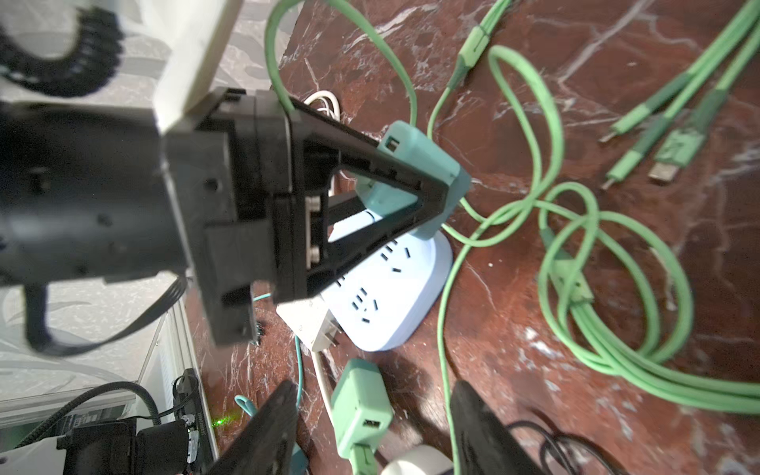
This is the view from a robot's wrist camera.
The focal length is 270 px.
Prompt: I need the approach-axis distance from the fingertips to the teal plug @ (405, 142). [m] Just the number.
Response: 0.064

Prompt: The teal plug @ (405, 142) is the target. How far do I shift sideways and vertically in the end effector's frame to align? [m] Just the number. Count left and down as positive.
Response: -0.017, -0.069

